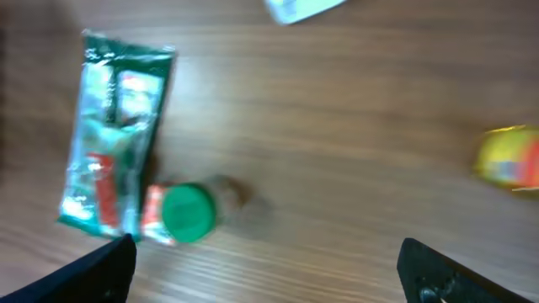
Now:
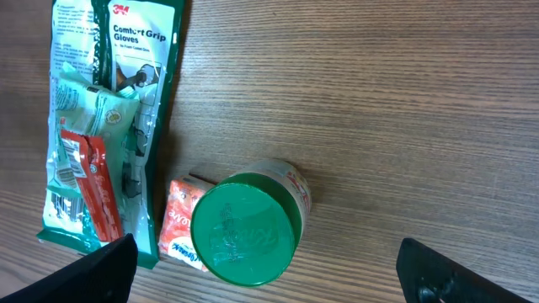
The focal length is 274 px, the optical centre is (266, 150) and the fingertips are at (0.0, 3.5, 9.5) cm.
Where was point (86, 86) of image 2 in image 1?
[102, 124]
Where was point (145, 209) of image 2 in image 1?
[133, 204]
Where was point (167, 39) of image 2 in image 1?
[155, 97]
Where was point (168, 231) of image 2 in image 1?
[147, 218]
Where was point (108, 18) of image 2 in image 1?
[120, 81]
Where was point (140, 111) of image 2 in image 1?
[135, 141]
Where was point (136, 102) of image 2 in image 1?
[133, 136]
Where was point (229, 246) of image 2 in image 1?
[177, 221]
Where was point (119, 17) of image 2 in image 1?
[126, 82]
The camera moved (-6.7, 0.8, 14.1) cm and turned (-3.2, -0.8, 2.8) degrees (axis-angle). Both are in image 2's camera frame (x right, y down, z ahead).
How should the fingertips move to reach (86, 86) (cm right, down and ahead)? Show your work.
Same point in image 1: (102, 124)
Lens distortion: small
Without the rotation = (102, 124) rotated by (3.2, 0.8, -2.8) degrees = (105, 117)
Parallax in y = 117 - 86 = 31 px
Pixels from centre = 117 - 150 = -33 px
Depth = (focal length * move down - pixels from centre * move ahead) / parallax = (274 * 0.8 - (-33) * 14.1) / 31 = (219.2 - (-465.3)) / 31 = 684.5 / 31 = 22.1 cm
Right of the camera ≈ -14.7 cm
Down from the camera ≈ -5.3 cm
From the fingertips = (right, down, depth) - fingertips = (-14.7, -5.3, 22.1) - (0.0, 3.5, 9.5) = (-14.7, -8.8, 12.6) cm
Between the fingers? no
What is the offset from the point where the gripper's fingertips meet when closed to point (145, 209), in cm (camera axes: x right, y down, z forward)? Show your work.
Same point in image 1: (133, 204)
Lens distortion: small
Without the rotation = (133, 204) rotated by (3.2, 0.8, -2.8) degrees = (141, 194)
Parallax in y = 194 - 209 = -15 px
Pixels from centre = 194 - 150 = 44 px
Depth = (focal length * move down - pixels from centre * move ahead) / parallax = (274 * 0.8 - 44 * 14.1) / (-15) = (219.2 - 620.4) / (-15) = -401.2 / (-15) = 26.7 cm
Right of the camera = (x - centre x) * depth / focal length = (145 - 266) * 26.7 / 274 = -11.8 cm
Down from the camera = (y - centre y) * depth / focal length = (209 - 150) * 26.7 / 274 = 5.7 cm
From the fingertips = (right, down, depth) - fingertips = (-11.8, 5.7, 26.7) - (0.0, 3.5, 9.5) = (-11.8, 2.2, 17.2) cm
Between the fingers? no
